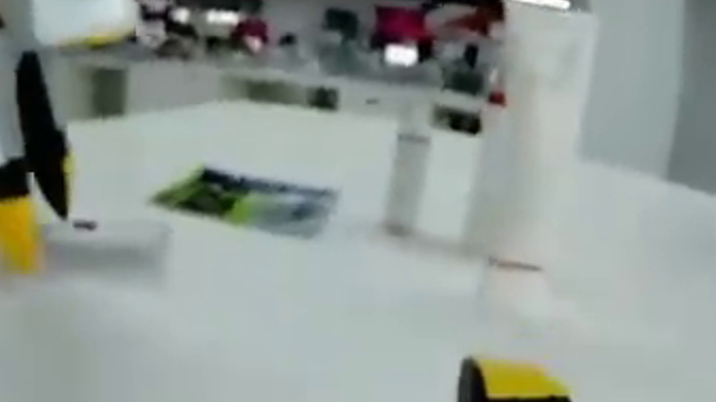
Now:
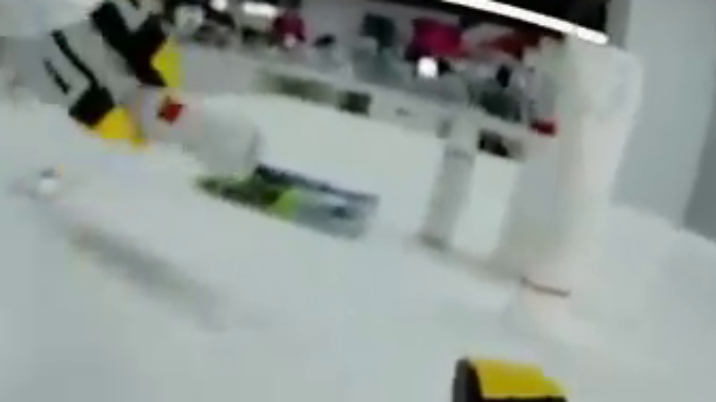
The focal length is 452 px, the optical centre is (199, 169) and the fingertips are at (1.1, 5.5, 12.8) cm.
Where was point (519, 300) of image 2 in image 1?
[487, 281]
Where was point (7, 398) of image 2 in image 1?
out of view
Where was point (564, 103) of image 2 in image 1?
[511, 73]
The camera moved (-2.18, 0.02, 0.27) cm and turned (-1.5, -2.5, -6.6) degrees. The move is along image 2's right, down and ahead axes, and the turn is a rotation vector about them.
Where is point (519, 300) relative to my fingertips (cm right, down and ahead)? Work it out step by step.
Match in image 1: (487, 281)
Lens distortion: too large to triangulate
Estimated depth ≈ 22.6 cm
Right of the camera ≈ 20.4 cm
Down from the camera ≈ 8.4 cm
Offset = (right, down, depth) - fingertips = (20.4, 8.4, 22.6) - (1.1, 5.5, 12.8) = (19.3, 2.9, 9.8) cm
Between the fingers? no
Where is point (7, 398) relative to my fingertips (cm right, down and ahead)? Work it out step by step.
Match in image 1: out of view, so can't triangulate
Estimated depth ≈ 14.6 cm
Right of the camera ≈ -7.4 cm
Down from the camera ≈ 8.8 cm
Offset = (right, down, depth) - fingertips = (-7.4, 8.8, 14.6) - (1.1, 5.5, 12.8) = (-8.5, 3.3, 1.8) cm
Between the fingers? no
